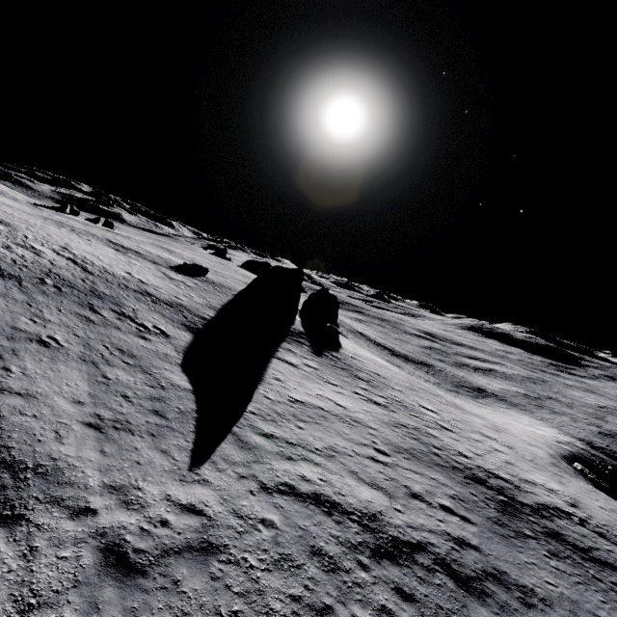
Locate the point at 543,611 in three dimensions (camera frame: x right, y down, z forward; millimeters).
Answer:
(6878, 8884, 9039)

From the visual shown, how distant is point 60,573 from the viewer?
5758 millimetres

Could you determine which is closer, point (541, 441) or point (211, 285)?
point (211, 285)

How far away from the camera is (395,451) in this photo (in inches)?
595

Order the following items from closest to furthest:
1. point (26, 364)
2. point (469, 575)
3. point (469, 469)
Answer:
point (469, 575), point (26, 364), point (469, 469)

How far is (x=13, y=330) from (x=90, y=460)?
7.15 metres

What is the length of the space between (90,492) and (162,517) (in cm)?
186

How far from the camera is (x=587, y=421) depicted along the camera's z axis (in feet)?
236

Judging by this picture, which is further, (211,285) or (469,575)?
(211,285)

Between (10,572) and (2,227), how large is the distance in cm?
2506

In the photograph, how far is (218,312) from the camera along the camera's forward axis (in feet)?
88.7

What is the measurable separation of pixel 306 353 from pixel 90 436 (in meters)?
18.5

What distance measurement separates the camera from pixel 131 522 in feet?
23.6

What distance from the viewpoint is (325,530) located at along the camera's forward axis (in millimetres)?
8906

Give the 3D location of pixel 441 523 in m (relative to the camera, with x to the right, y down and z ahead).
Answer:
(4.80, 7.76, 11.16)

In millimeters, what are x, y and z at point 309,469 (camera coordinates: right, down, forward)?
(54, 5984, 11500)

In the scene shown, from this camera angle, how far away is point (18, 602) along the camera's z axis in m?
5.16

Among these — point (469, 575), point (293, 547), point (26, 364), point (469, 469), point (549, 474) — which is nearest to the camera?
point (293, 547)

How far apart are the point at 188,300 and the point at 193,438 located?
58.4ft

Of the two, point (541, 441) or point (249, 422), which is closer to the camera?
point (249, 422)

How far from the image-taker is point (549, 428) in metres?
58.4

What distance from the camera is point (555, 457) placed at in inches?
1123

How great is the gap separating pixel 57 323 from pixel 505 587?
19.3m
